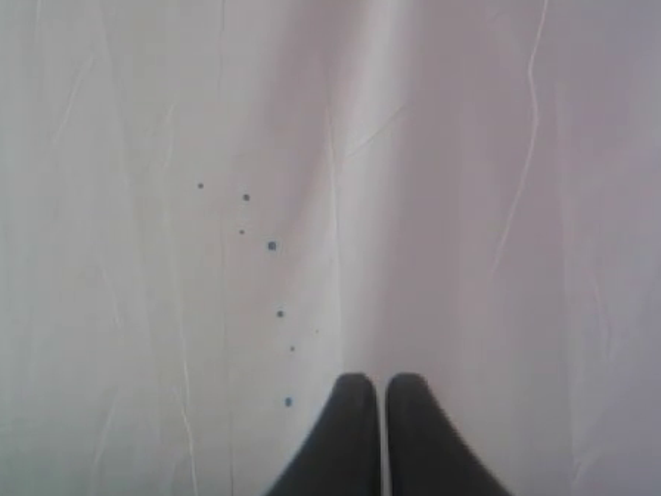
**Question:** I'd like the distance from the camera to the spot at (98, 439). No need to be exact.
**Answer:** I'd say 97 centimetres.

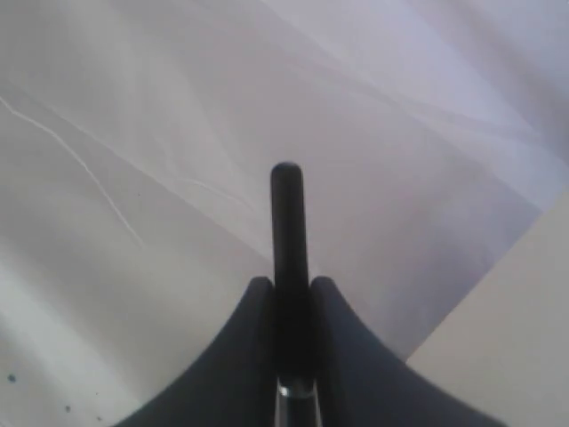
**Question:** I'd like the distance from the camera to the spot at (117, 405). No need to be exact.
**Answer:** I'd say 57 centimetres.

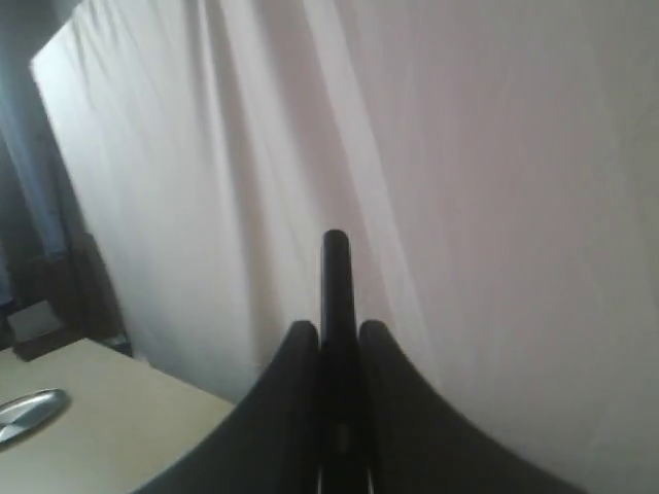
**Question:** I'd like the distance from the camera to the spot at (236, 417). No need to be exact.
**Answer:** I'd say 8 centimetres.

